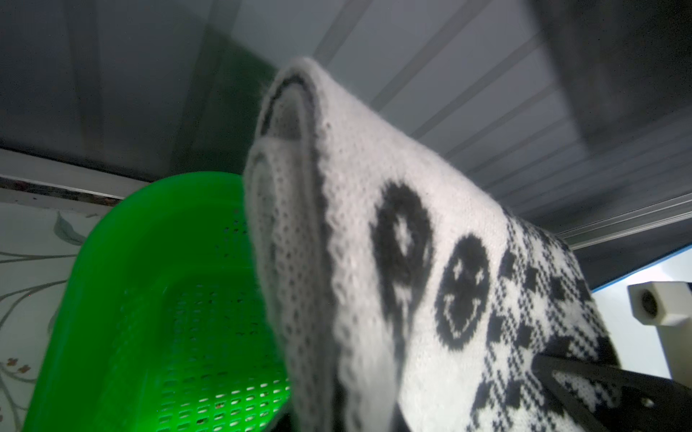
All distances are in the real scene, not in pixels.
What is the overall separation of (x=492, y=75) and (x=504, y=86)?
2.0cm

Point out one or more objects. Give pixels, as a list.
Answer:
- scarf (373, 261)
- basket (149, 281)

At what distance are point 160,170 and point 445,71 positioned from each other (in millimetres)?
252

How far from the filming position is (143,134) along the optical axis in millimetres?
184

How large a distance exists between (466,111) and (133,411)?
308 mm

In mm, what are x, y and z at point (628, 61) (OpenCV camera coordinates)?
(215, -110, 184)

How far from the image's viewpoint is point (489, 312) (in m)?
0.165

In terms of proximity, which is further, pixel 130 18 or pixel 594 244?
pixel 594 244

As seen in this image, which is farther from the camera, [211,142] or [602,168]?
[602,168]

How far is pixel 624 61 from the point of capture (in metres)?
0.184

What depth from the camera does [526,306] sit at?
7.21 inches

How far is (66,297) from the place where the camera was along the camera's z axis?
0.107 m

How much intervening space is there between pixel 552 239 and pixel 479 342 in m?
0.124

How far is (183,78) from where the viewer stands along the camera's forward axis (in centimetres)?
15.1

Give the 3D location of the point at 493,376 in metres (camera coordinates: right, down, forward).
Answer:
(0.047, 0.047, 0.076)

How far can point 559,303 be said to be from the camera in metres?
0.197

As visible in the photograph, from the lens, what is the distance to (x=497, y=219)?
16.4 centimetres

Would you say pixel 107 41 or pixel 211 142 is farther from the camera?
pixel 211 142
